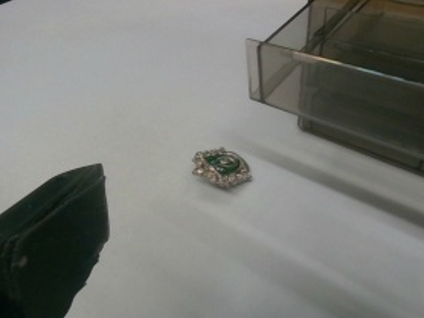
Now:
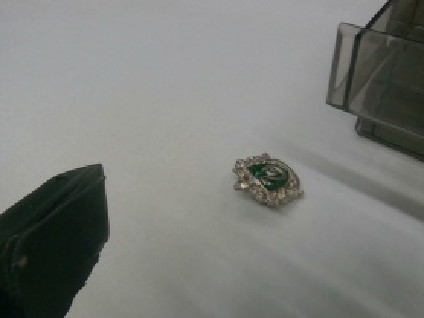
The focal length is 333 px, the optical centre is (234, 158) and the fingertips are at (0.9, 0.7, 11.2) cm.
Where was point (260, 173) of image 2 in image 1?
[215, 161]
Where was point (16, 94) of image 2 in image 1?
[11, 107]
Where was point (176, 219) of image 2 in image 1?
[145, 201]
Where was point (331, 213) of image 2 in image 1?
[274, 191]
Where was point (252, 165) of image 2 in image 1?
[209, 156]
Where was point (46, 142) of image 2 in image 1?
[38, 147]
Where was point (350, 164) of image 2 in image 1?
[291, 153]
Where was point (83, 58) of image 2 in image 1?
[71, 75]
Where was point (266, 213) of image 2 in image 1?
[220, 193]
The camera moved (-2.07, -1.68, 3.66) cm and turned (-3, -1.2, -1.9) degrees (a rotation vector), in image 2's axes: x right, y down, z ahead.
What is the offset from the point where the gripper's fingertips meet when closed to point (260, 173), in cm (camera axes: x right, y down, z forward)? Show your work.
Same point in image 1: (215, 161)
Lens distortion: small
Corrected for the turn = (215, 161) rotated by (3, 1.2, 1.9) degrees = (222, 143)
Shift in x = 222 - 260 = -38 px
Pixels from centre = 222 - 234 = -12 px
Depth = (focal length × move right - pixels from centre × move ahead) / shift = (333 × (-2.07) - (-12) × 3.66) / (-38) = (-689.31 - (-43.92)) / (-38) = -645.39 / (-38) = 17.0 cm
Right of the camera = (x - centre x) × depth / focal length = (260 - 234) × 17.0 / 333 = 1.3 cm
Down from the camera = (y - centre y) × depth / focal length = (173 - 158) × 17.0 / 333 = 0.8 cm
From the fingertips = (right, down, depth) - fingertips = (1.3, 0.8, 17.0) - (0.9, 0.7, 11.2) = (0.4, 0.1, 5.8) cm
If I closed now, would that point be between the fingertips? no
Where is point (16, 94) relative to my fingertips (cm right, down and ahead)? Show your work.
Same point in image 1: (11, 107)
Lens distortion: small
Corrected for the turn = (11, 107) rotated by (3, 1.2, 1.9) degrees = (21, 83)
Shift in y = 83 - 94 = -11 px
Pixels from centre = 83 - 158 = -75 px
Depth = (focal length × move down - pixels from centre × move ahead) / shift = (333 × (-1.68) - (-75) × 3.66) / (-11) = (-559.44 - (-274.5)) / (-11) = -284.94 / (-11) = 25.9 cm
Right of the camera ≈ -17.2 cm
Down from the camera ≈ -5.1 cm
From the fingertips = (right, down, depth) - fingertips = (-17.2, -5.1, 25.9) - (0.9, 0.7, 11.2) = (-18.1, -5.8, 14.7) cm
If I closed now, would that point be between the fingertips? no
